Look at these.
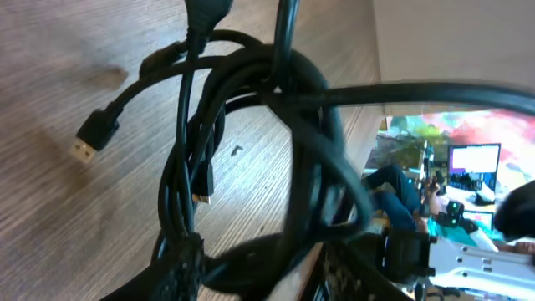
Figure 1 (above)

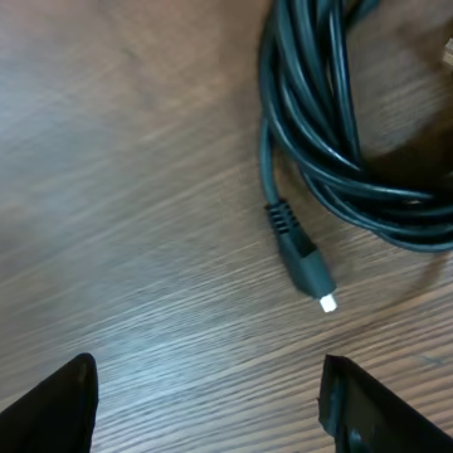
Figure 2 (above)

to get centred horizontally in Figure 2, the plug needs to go left.
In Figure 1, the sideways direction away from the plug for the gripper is right.
